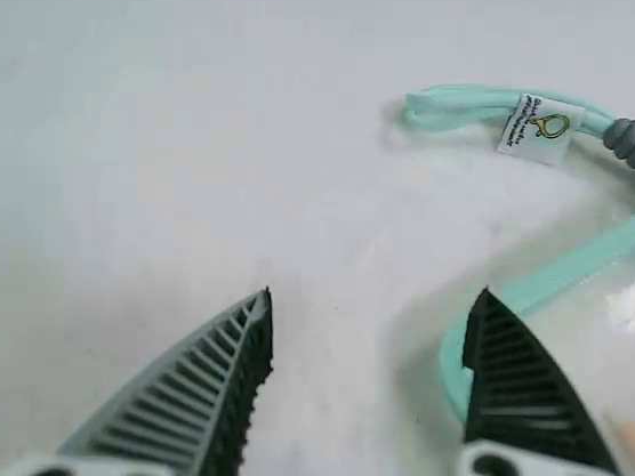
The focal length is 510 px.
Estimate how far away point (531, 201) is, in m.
0.212
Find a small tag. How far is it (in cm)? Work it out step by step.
Position in the image: (538, 132)
Opposite edges: (508, 121), (571, 137)
Size in the image = √((571 - 508)² + (137 - 121)²) = 65 px
Physical size ≈ 2.7 cm
Depth = focal length × physical size / size in the image = 510 × 2.7 / 65 = 21.2 cm
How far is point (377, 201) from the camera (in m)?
0.221
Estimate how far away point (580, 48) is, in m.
0.245
